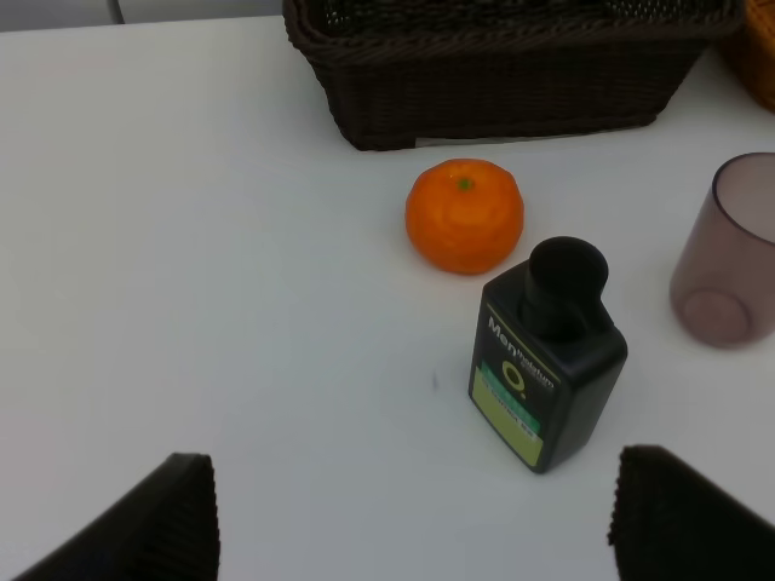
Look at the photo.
[request] If the photo were cut vertically halfway between the black rectangular pump bottle seen at <550, 350> and the mauve cup, would the mauve cup be on the right or left piece?
[reply] right
[request] If you had to nudge the mauve cup out of the gripper's reach, which direction, right or left, in the camera frame would you nudge it?
[reply] right
[request] On a round trip from its current spot to the black rectangular pump bottle seen at <550, 350> and back, does the gripper's return leg head left in the camera view?
[reply] yes
